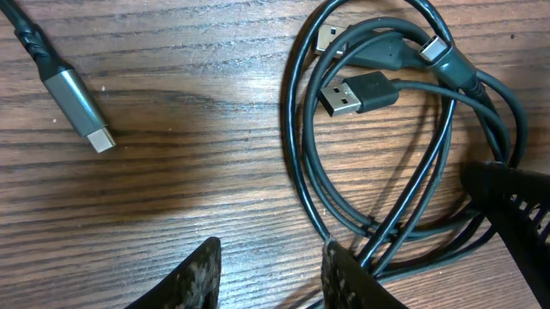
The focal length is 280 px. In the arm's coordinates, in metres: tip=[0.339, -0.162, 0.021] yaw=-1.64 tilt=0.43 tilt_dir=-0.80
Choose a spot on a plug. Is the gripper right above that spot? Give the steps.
Plug: at (365, 93)
Where the gripper would land: (253, 222)
Offset right in the image ≈ 0.045 m
Offset up in the image ≈ 0.056 m
Image right, in the arm's axes = (cos(yaw), sin(yaw)) = (cos(-1.64), sin(-1.64)) = (-0.069, -0.998)
Image up, in the arm's axes = (-sin(yaw), cos(yaw)) = (0.998, -0.069)
Move = offset right × image right + offset up × image up = 0.045 × (-0.069, -0.998) + 0.056 × (0.998, -0.069) = (0.053, -0.049) m
New position = tip + move = (0.339, -0.162) + (0.053, -0.049) = (0.392, -0.211) m
Length of the move = √(0.053² + (-0.049)²) = 0.072 m
Lined up (within 0.02 m)? 0.072 ≥ 0.02, so no
